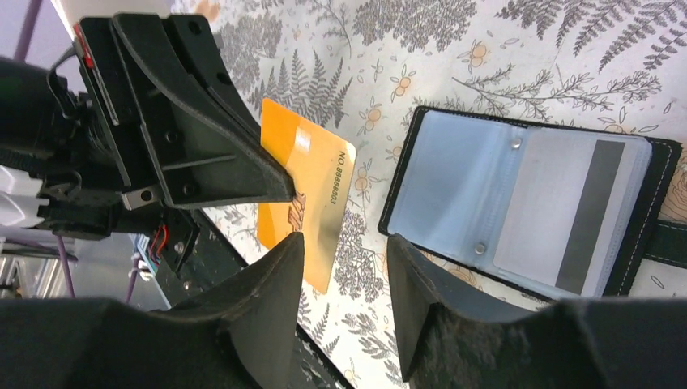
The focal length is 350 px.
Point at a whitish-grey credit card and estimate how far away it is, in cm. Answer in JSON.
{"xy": [582, 168], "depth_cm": 19.5}
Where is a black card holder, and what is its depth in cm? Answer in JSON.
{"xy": [666, 149], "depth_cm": 18.0}
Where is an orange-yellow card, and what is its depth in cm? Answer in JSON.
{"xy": [316, 156], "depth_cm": 14.5}
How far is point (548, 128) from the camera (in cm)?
21.0
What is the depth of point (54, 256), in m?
0.69
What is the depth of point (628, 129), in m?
0.20
